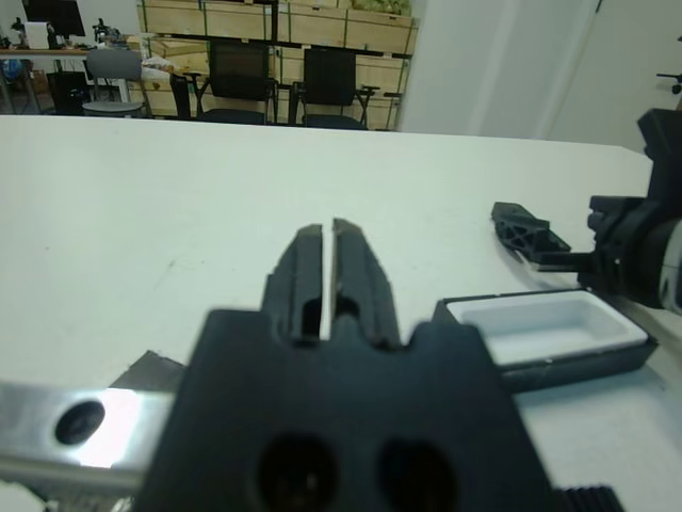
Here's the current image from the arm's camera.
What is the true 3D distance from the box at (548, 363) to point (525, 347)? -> They're about 3.1 centimeters apart.
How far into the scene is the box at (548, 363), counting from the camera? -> Around 14.4 centimeters.
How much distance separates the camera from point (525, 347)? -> It's roughly 17.4 centimeters from the lens.
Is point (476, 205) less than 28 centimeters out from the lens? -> No
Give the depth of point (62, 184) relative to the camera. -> About 31.8 centimeters.
